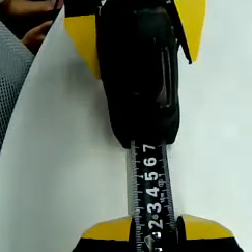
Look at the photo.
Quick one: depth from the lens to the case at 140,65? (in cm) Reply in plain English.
The estimated depth of the case at 140,65 from the camera is 11.3 cm.
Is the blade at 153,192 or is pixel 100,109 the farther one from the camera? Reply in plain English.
Of the blade at 153,192 and pixel 100,109, the one sitting further away is pixel 100,109.
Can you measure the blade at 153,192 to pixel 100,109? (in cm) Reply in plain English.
A straight line from the blade at 153,192 to pixel 100,109 would be 8.6 cm long.
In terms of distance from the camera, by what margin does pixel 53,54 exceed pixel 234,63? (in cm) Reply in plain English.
From the viewpoint, pixel 53,54 is farther than pixel 234,63 by approximately 5.2 cm.
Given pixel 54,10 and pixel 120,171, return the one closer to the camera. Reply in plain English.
The nearer to the camera, of pixel 54,10 and pixel 120,171, is pixel 120,171.
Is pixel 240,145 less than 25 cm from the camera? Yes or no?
yes
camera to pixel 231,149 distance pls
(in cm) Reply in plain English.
Pixel 231,149 appears at a camera distance of 14.1 cm.
